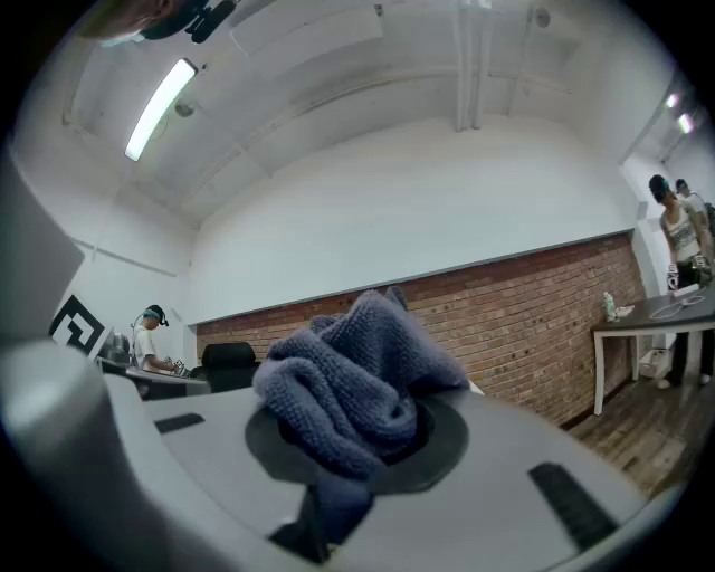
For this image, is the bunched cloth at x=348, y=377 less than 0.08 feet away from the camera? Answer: no
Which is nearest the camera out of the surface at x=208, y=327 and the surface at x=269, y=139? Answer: surface at x=269, y=139
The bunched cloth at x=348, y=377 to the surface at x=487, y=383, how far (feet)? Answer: 4.2
